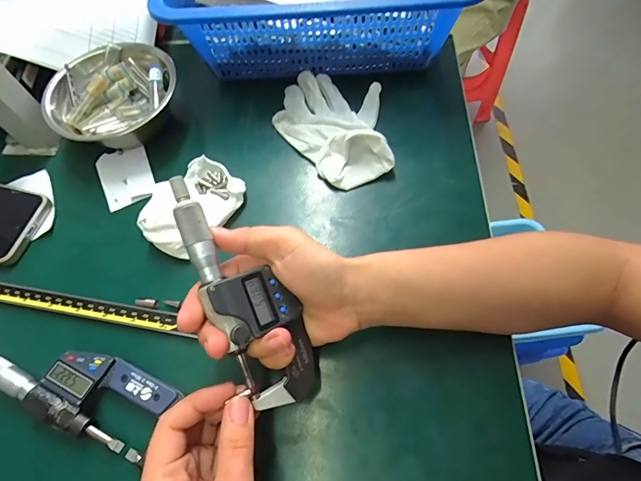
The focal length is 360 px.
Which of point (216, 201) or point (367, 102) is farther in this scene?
point (367, 102)

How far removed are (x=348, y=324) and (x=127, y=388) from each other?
170mm

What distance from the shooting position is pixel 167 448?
0.659ft

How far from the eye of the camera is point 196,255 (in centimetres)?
21.8

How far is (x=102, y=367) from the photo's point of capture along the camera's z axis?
0.269 meters

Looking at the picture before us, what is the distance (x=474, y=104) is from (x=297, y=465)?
1358 millimetres

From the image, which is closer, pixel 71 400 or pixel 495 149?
pixel 71 400

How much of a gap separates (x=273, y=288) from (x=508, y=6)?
989 mm

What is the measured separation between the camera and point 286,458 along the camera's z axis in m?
0.255

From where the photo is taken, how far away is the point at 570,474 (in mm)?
321

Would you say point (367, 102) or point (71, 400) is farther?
point (367, 102)

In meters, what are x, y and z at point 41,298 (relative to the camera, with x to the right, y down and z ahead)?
(-0.237, 0.050, 0.306)

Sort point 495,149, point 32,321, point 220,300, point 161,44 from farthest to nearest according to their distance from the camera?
point 495,149 → point 161,44 → point 32,321 → point 220,300

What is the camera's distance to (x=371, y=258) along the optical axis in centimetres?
23.8

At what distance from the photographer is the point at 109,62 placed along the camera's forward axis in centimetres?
38.2

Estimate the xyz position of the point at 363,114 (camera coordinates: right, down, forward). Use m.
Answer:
(0.046, -0.133, 0.381)

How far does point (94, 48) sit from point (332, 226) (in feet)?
1.070

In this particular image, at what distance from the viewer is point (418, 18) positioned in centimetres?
32.3

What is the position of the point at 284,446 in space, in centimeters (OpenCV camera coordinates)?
(-2.5, 14.7, 25.8)

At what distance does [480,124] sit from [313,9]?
54.89 inches

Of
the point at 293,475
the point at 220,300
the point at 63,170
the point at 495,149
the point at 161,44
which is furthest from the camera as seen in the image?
the point at 495,149

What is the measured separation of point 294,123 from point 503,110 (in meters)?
1.380

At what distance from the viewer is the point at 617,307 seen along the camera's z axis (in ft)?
0.801
